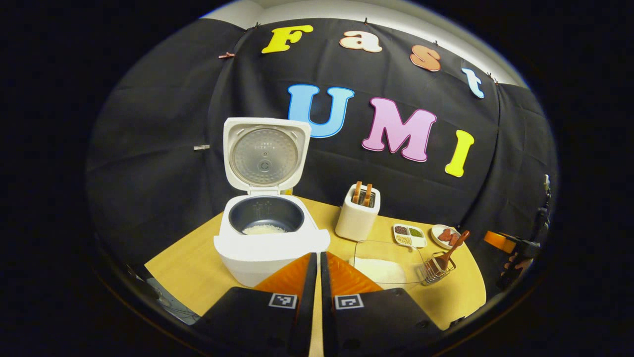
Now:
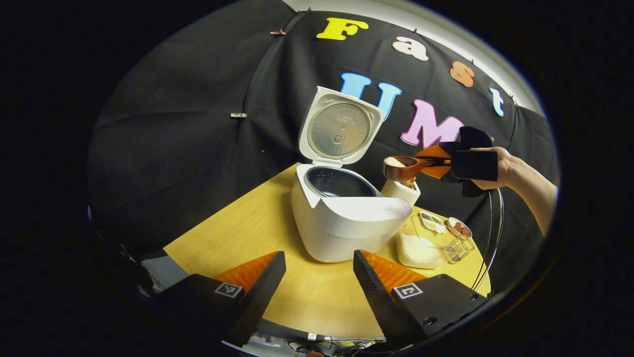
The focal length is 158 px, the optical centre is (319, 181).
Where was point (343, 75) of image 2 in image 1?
[290, 88]
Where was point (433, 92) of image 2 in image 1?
[393, 86]
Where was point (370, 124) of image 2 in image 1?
[295, 144]
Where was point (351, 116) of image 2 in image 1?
[271, 141]
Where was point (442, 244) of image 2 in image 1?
[413, 264]
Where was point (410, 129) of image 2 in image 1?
[372, 133]
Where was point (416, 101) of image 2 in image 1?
[373, 100]
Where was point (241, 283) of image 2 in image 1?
on the gripper
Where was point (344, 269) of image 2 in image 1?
hidden
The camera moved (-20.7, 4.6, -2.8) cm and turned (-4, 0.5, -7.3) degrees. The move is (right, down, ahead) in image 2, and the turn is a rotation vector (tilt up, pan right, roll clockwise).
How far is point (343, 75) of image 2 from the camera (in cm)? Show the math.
In image 1: (290, 88)
Lens distortion: too large to triangulate
Depth ≈ 64.4 cm
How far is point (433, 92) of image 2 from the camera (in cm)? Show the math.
In image 1: (393, 86)
Lens distortion: too large to triangulate
Depth ≈ 55.4 cm
